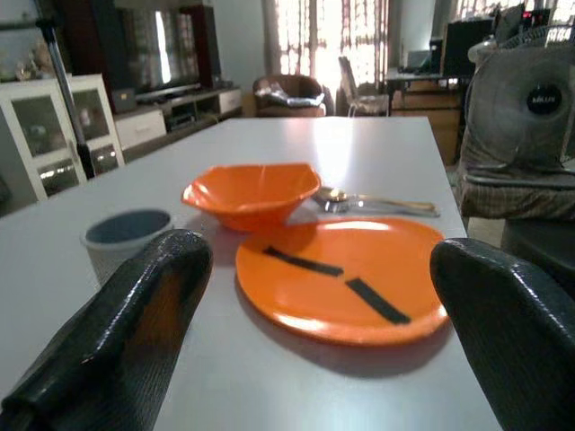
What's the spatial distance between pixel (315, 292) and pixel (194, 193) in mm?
Around 237 mm.
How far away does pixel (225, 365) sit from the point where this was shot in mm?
277 mm from the camera.
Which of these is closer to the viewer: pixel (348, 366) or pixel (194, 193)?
The closer one is pixel (348, 366).
